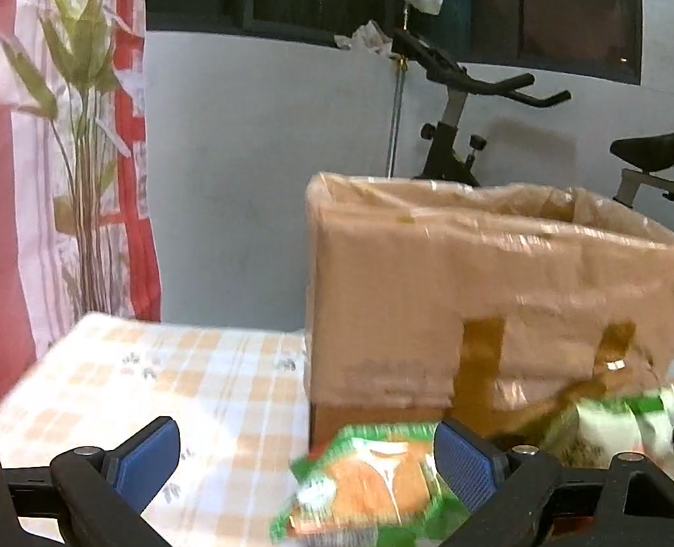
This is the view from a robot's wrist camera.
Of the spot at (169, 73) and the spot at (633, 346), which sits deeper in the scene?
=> the spot at (169, 73)
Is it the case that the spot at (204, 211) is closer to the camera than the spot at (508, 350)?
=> no
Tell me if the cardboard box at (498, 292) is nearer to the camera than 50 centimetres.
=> yes
